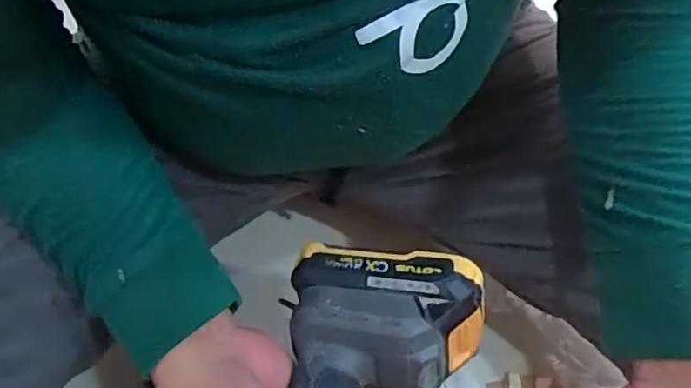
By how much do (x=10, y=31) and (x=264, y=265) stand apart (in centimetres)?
35.8

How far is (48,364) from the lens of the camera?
0.347 meters

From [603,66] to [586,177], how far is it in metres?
0.062

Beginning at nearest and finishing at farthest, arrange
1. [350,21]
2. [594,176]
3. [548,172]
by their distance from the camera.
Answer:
[350,21], [594,176], [548,172]

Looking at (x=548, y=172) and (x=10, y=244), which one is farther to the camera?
(x=548, y=172)

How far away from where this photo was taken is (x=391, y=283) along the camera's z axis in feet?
1.086

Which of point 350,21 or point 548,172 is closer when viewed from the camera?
point 350,21

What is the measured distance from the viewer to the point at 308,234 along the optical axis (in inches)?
22.77

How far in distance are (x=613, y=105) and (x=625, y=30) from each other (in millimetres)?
42

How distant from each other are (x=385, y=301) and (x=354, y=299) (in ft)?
0.057

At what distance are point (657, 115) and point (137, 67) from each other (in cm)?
28.1

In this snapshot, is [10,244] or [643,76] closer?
[643,76]

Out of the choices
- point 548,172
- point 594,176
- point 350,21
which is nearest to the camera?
point 350,21

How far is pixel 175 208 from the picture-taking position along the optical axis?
0.328m

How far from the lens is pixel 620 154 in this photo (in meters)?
0.309

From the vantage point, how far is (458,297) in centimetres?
32.2

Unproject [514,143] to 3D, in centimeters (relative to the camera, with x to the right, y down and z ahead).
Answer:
(12.7, -4.0, 43.4)

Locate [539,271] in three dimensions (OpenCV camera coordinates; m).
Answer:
(0.139, 0.056, 0.426)

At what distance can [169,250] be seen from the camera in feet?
1.023

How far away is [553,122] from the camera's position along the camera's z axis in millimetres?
428

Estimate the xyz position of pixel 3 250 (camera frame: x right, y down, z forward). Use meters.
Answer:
(-0.229, 0.038, 0.338)

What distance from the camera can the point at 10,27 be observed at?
0.903ft

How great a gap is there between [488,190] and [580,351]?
0.228m
